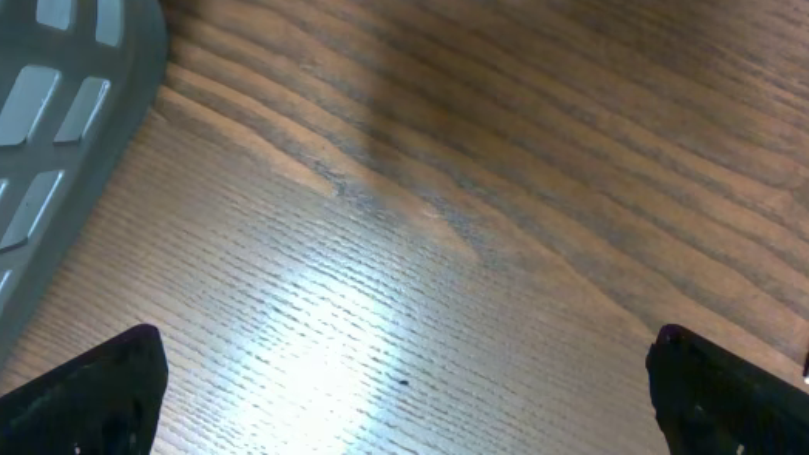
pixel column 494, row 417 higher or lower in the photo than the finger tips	lower
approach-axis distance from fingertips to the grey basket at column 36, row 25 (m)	0.053
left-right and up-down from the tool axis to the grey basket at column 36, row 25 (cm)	left: 8.8 / up: 5.3
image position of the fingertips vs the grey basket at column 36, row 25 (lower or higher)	lower
